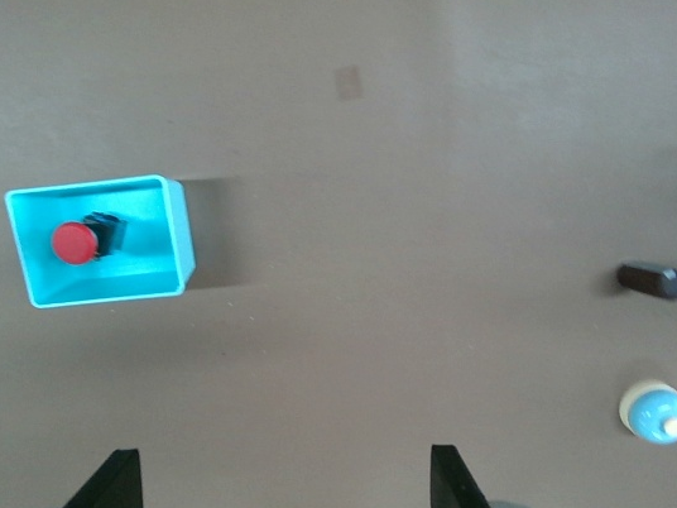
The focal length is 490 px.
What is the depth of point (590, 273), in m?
0.507
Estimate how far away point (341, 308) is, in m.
0.519
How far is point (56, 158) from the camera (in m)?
0.485
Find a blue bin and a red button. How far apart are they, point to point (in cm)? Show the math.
Blue bin: at (152, 264), depth ≈ 51.0 cm
Red button: at (72, 239), depth ≈ 42.5 cm
Gap in the image plane ≈ 4.6 cm
Depth gap = 51.0 - 42.5 = 8.5 cm
Distance = √(gap in the image plane² + depth gap²) = √(4.6² + 8.5²) = 9.7 cm
